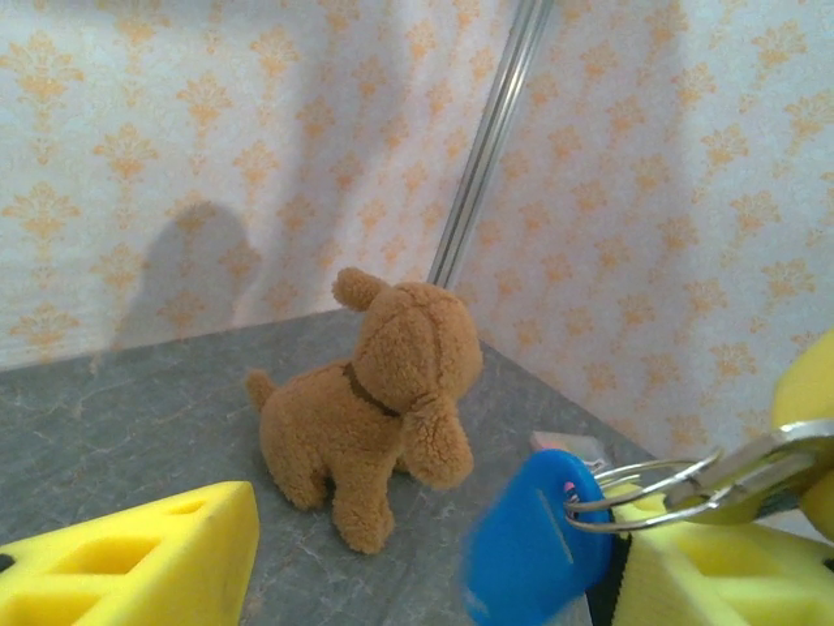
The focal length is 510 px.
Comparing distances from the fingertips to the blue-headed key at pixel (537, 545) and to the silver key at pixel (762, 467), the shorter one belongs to the blue-headed key.
